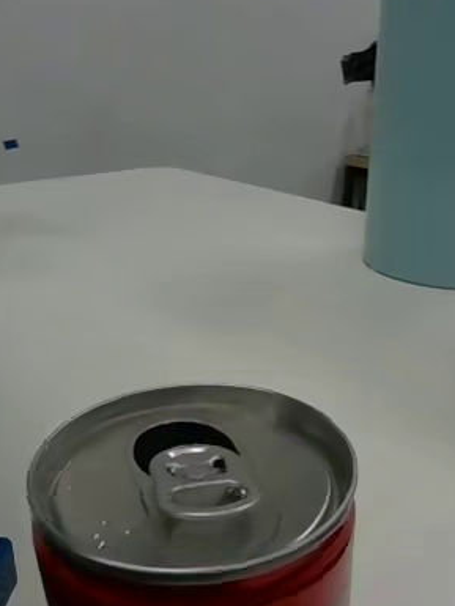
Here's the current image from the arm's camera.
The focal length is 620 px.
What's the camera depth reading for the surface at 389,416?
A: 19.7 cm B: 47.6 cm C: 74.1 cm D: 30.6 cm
D
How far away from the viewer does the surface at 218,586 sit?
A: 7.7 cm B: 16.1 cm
A
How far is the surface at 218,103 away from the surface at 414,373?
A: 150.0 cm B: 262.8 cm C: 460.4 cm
A
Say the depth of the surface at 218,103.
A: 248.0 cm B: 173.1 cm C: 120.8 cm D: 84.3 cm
B
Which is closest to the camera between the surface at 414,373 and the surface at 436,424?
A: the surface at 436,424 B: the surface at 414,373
A
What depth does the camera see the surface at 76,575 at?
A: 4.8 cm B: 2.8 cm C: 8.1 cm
C
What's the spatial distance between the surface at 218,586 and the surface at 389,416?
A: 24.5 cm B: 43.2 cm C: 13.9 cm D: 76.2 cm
A
